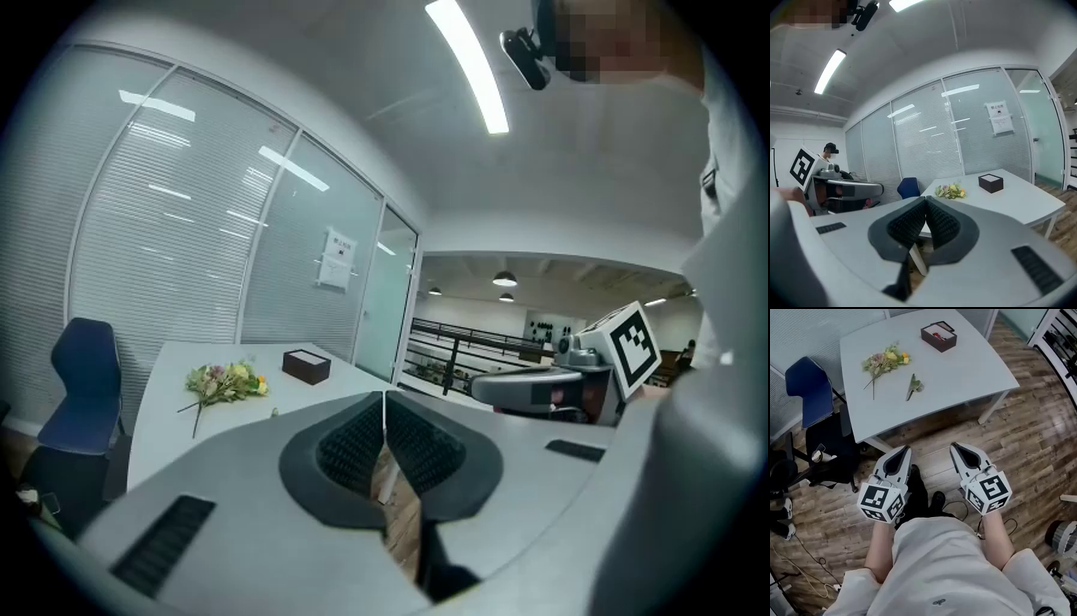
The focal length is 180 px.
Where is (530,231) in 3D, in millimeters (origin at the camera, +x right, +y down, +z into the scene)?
(1952, -998, 1932)

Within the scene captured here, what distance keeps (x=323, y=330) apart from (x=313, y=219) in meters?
0.929

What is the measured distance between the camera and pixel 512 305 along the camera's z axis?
15.660ft

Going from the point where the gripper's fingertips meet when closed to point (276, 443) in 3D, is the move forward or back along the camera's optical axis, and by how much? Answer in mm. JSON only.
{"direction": "back", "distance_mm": 58}

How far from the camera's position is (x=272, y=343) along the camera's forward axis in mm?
1179

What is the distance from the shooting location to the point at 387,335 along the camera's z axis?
2.399m

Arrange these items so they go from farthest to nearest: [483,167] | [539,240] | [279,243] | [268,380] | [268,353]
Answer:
[483,167]
[539,240]
[279,243]
[268,353]
[268,380]

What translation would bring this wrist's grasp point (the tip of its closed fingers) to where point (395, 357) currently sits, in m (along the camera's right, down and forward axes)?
(0.171, 0.699, 2.536)

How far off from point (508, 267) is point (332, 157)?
16.223ft

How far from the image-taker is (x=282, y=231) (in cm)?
112.1

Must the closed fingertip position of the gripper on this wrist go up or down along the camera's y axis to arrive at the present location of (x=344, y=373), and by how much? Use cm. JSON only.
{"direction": "down", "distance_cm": 31.6}

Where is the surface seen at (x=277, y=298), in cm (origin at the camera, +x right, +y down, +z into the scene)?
(-74.3, -5.2, 117.1)

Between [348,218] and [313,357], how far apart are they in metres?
1.276

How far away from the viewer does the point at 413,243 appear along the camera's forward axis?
8.695ft

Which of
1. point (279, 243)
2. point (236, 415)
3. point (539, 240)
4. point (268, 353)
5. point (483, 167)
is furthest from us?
point (483, 167)

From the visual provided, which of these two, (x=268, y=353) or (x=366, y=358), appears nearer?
(x=268, y=353)

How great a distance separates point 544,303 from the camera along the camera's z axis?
4.143 m

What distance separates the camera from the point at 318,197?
1.288m

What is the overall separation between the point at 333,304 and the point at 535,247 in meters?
2.546

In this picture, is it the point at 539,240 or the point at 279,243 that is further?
the point at 539,240

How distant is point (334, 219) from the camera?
1.451 m

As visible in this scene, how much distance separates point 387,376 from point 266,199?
2.511 metres

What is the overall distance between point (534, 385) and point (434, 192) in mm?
3470

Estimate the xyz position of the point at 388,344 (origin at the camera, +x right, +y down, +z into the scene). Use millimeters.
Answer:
(83, 532, 2477)

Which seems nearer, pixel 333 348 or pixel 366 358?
pixel 333 348

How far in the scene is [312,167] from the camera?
1190 mm

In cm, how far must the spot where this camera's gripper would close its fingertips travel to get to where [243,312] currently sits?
124.7
